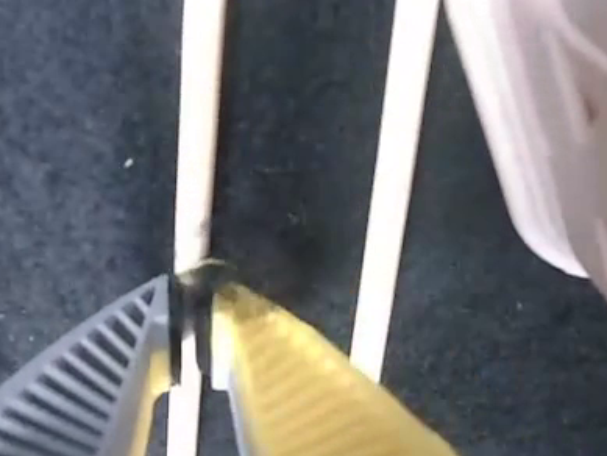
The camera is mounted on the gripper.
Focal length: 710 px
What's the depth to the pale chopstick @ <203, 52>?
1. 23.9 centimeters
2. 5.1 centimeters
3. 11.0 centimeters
3
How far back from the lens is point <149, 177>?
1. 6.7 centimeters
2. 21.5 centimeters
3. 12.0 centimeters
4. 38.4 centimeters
3
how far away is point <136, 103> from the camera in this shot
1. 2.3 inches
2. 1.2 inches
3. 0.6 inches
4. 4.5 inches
4
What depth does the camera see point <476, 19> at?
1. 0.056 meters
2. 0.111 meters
2
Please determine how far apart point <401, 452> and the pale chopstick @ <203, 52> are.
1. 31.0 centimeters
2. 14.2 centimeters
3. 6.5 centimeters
3
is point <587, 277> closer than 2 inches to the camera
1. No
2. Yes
1
